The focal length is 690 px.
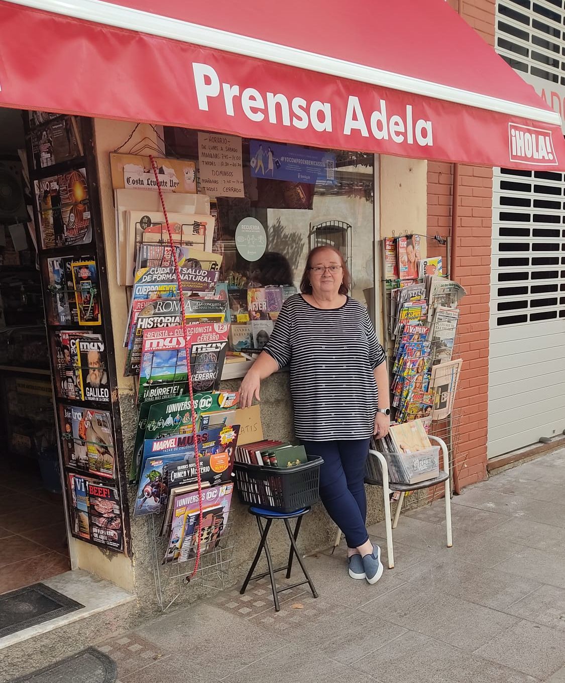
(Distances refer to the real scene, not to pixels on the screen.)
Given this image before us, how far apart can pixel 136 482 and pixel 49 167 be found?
171 cm

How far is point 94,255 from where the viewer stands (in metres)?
3.41

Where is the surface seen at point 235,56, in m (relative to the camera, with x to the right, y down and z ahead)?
(-0.19, -1.15, 2.77)

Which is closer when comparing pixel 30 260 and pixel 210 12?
pixel 210 12

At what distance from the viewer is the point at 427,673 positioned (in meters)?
3.12

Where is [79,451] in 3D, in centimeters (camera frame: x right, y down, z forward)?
(-111, 60, 374)

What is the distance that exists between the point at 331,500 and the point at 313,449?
0.32 metres

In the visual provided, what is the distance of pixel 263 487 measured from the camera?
3695 millimetres

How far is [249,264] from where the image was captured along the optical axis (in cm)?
431

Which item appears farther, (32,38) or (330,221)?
(330,221)

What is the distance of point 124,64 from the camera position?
2.41 metres

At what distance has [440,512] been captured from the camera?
17.4 feet

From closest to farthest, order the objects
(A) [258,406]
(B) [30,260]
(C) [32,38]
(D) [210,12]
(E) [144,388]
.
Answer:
(C) [32,38], (D) [210,12], (E) [144,388], (A) [258,406], (B) [30,260]

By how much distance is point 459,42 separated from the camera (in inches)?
182

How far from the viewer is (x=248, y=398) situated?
12.6 feet

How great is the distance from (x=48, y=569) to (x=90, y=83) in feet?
9.28

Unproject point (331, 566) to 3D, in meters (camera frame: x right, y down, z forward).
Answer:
(0.31, 1.42, 4.34)

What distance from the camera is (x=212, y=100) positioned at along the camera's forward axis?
268 cm

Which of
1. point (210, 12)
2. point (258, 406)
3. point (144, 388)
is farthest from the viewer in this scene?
point (258, 406)

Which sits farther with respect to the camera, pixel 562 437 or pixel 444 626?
pixel 562 437

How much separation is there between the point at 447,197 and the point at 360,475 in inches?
100

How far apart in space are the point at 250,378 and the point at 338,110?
4.99 ft

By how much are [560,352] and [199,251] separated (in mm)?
4897
